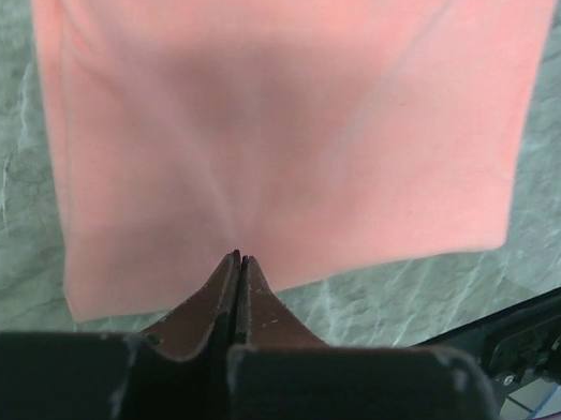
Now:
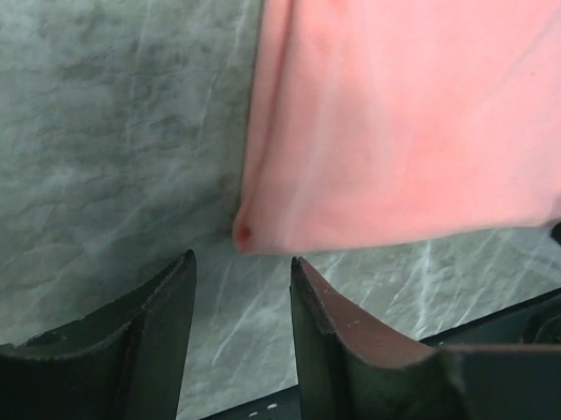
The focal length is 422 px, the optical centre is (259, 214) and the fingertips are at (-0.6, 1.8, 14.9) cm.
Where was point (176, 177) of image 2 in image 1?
out of view
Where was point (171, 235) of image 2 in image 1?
out of view
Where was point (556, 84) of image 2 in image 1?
[440, 109]
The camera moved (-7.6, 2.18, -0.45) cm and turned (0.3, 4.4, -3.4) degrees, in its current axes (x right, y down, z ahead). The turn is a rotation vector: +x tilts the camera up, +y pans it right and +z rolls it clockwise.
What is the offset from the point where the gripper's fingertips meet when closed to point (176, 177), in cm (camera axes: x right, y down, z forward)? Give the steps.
Same point in image 1: out of view, so can't triangulate
Depth by eye ≈ 13.8 cm
Right of the camera = (x − centre x) × depth ÷ focal length = (176 − 259) × 13.8 ÷ 422 = -2.7 cm
Down from the camera = (y − centre y) × depth ÷ focal length = (177 − 214) × 13.8 ÷ 422 = -1.2 cm
From the fingertips = (right, down, depth) − fingertips = (-2.7, -1.2, 13.8) − (-0.6, 1.8, 14.9) = (-2.1, -3.0, -1.1) cm
Between the fingers? no
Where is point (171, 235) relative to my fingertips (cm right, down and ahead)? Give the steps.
Same point in image 1: out of view, so can't triangulate
Depth by eye ≈ 14.5 cm
Right of the camera = (x − centre x) × depth ÷ focal length = (171 − 259) × 14.5 ÷ 422 = -3.0 cm
Down from the camera = (y − centre y) × depth ÷ focal length = (235 − 214) × 14.5 ÷ 422 = 0.7 cm
From the fingertips = (right, down, depth) − fingertips = (-3.0, 0.7, 14.5) − (-0.6, 1.8, 14.9) = (-2.4, -1.1, -0.4) cm
Between the fingers? maybe
